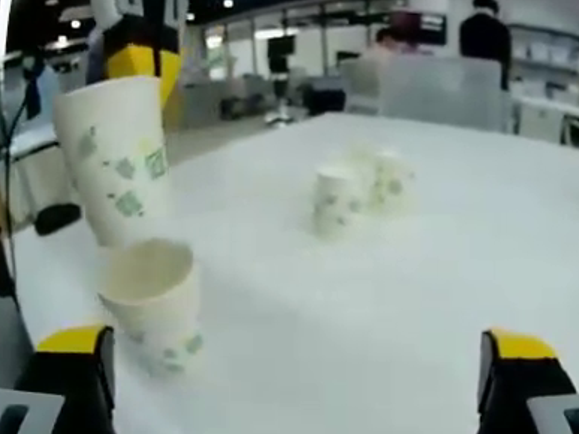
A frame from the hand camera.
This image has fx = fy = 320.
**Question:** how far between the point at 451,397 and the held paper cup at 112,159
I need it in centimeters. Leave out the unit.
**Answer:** 25.9

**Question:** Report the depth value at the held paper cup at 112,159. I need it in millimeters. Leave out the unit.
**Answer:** 137

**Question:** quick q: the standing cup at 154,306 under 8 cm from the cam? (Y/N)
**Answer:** N

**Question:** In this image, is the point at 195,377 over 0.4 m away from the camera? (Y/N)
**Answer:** N

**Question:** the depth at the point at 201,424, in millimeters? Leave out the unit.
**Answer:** 177

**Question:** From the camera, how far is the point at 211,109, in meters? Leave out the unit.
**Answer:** 5.235

